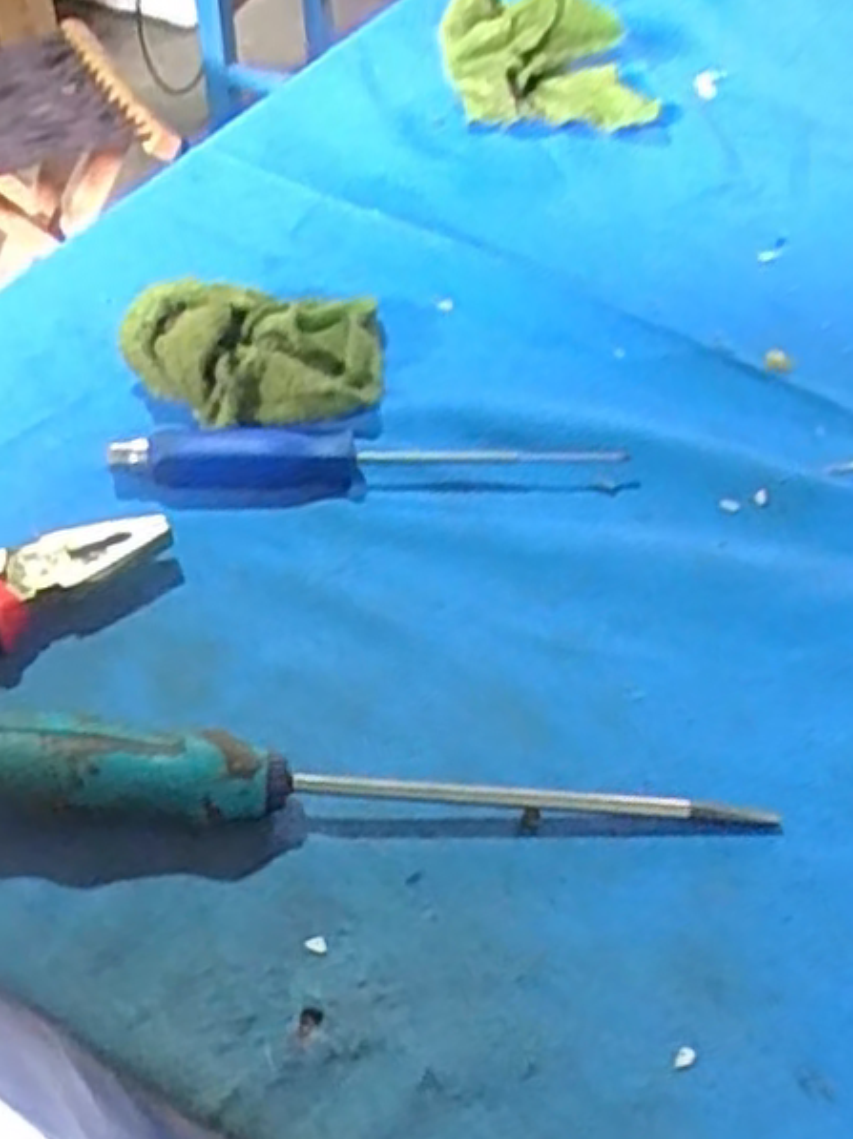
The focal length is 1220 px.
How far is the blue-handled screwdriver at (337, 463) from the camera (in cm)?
45.6
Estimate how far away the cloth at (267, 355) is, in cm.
48.2
